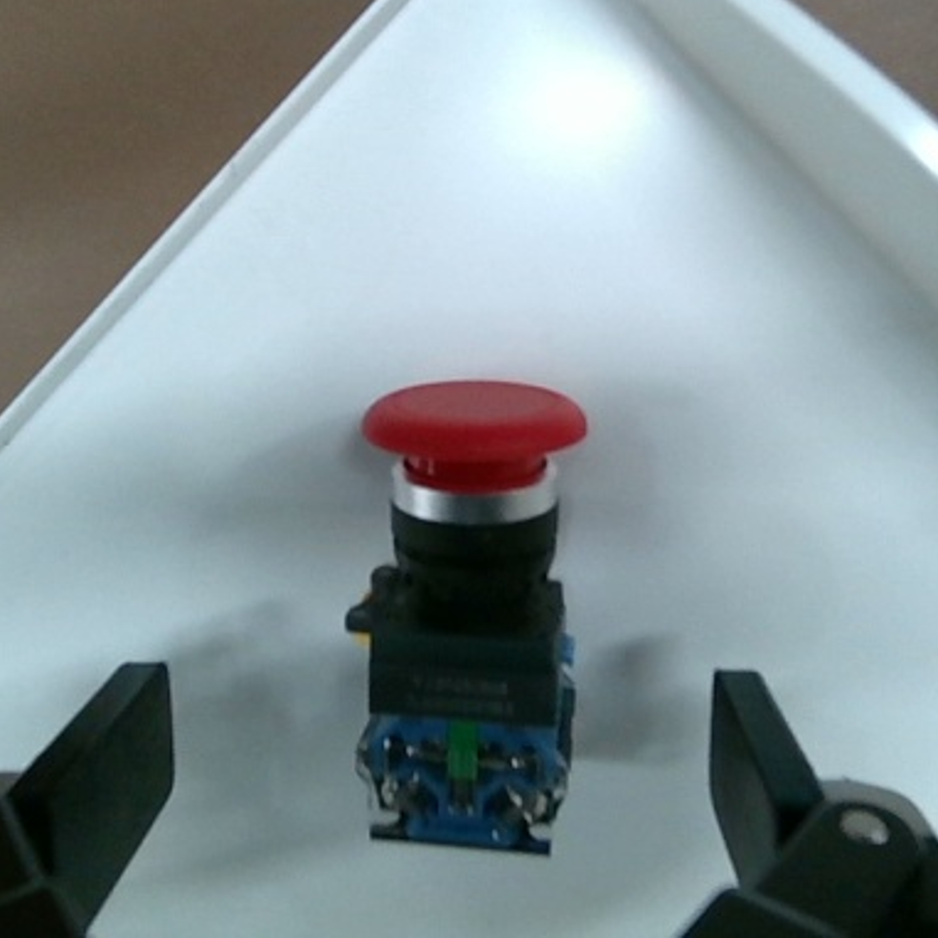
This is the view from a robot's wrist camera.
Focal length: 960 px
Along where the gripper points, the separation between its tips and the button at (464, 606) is 13mm.
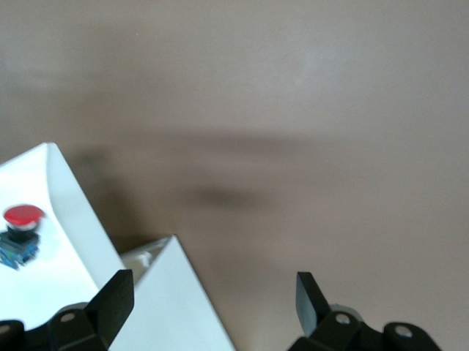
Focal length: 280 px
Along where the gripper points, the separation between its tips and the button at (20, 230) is 192mm.
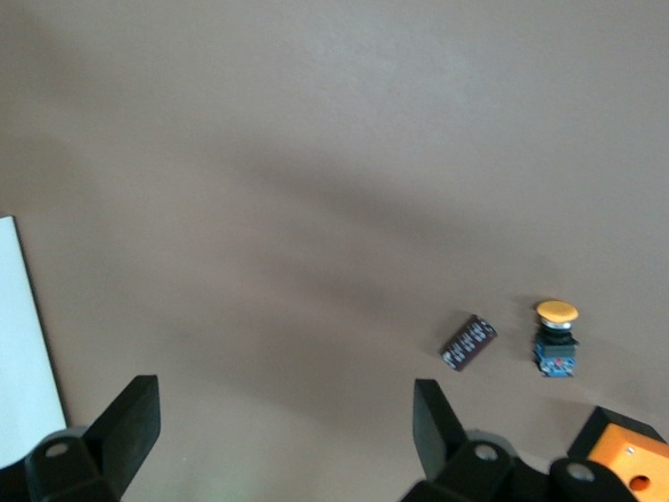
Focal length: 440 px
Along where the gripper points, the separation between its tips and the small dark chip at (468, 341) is 313mm.
